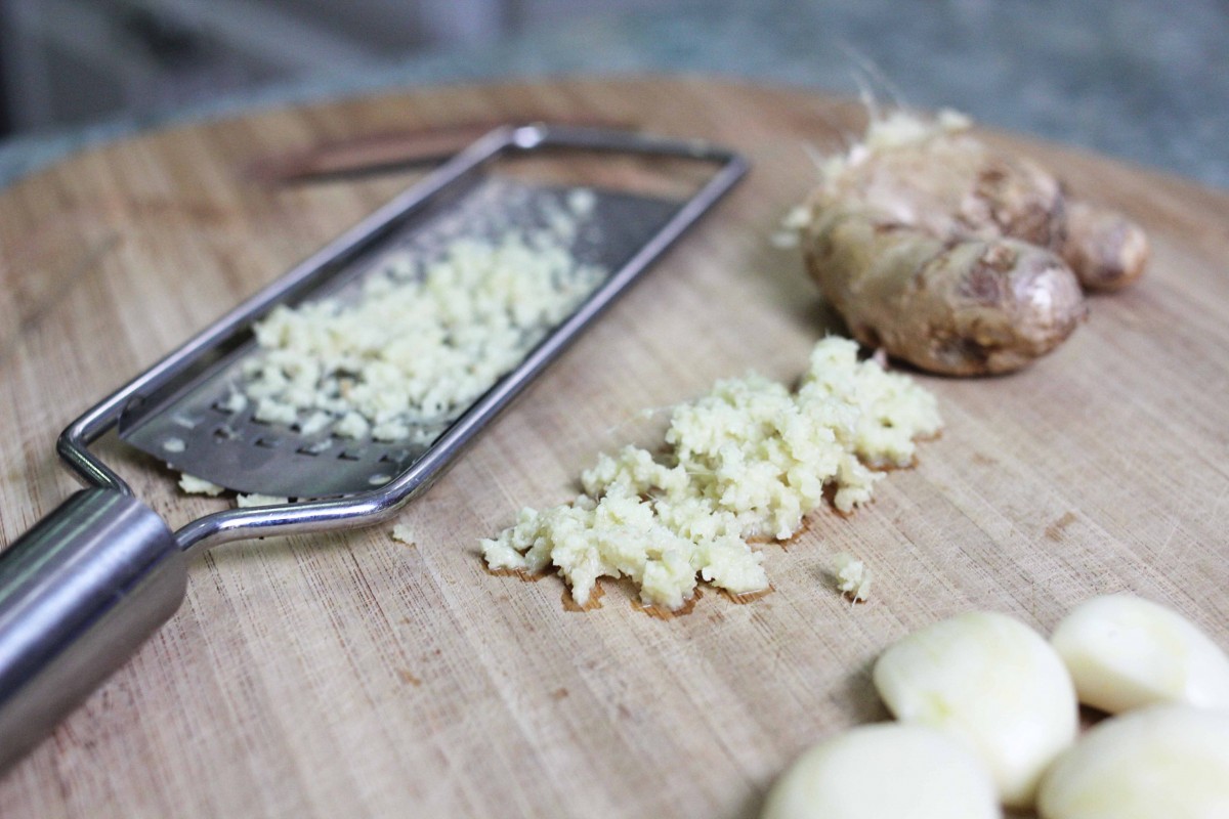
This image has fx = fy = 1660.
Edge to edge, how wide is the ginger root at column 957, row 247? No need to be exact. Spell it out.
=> four centimetres
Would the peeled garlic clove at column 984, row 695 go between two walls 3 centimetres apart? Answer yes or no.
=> yes
